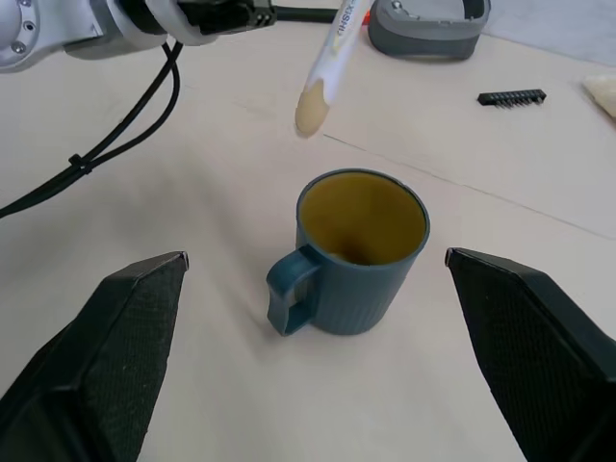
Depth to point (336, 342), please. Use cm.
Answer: Roughly 26.8 centimetres from the viewpoint.
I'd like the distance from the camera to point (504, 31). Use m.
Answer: It's 0.596 metres away.
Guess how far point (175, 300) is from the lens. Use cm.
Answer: Point (175, 300) sits about 9.5 centimetres away.
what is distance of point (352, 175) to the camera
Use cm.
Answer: About 24.7 centimetres.
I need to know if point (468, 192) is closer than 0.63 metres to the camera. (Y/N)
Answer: Y
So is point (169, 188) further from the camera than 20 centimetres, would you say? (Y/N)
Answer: Y
